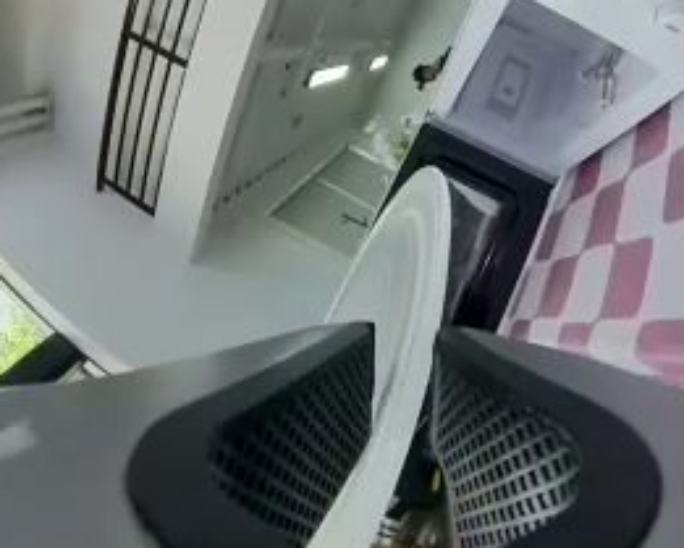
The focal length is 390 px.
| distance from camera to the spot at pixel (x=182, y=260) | 2.98m |
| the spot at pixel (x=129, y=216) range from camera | 2.99m |
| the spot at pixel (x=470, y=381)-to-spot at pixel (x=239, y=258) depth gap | 3.05m |
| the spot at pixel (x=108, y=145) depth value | 2.80m |
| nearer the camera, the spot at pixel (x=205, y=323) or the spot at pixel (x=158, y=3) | The spot at pixel (x=158, y=3) |
